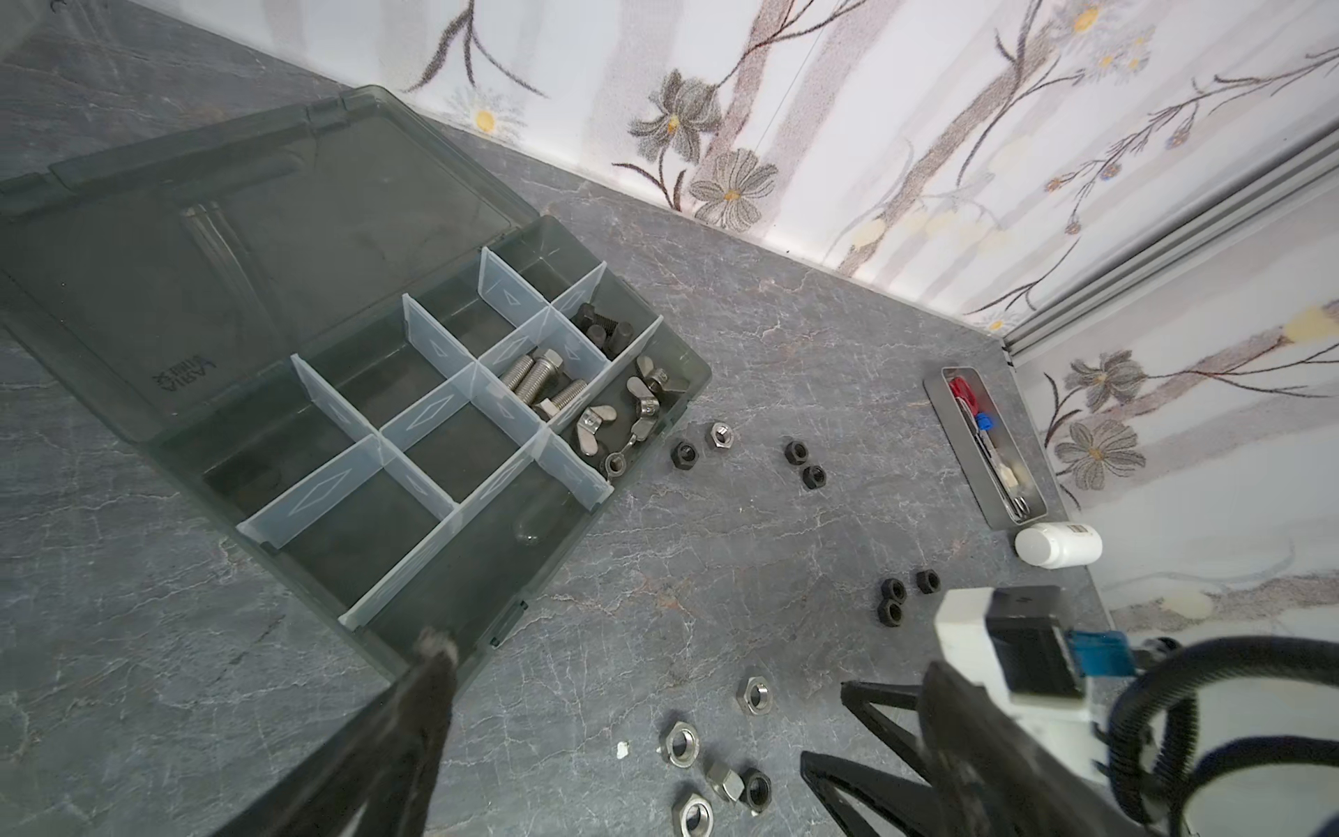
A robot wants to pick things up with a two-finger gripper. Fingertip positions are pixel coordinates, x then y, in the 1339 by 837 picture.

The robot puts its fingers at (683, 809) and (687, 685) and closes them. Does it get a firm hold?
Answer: No

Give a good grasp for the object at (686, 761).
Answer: [[676, 712], [677, 778]]

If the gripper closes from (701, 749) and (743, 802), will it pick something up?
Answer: Yes

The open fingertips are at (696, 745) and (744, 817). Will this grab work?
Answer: Yes

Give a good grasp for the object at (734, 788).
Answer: [[690, 746], [749, 817]]

